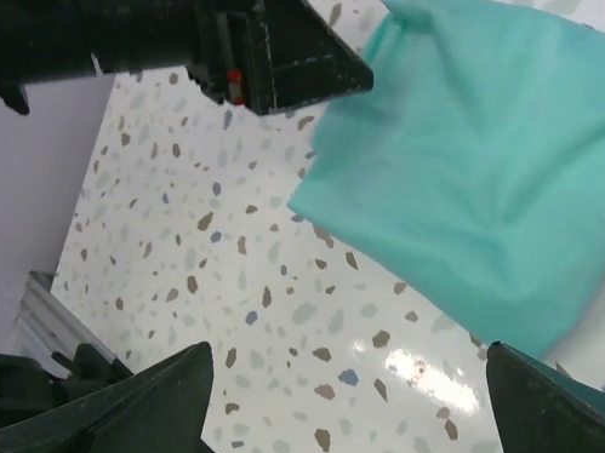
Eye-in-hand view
The sideways correction needed to align the end effector with the teal cloth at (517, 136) is 107 mm right.
The teal cloth lies ahead of the gripper tips, along the gripper axis, by 195 mm.
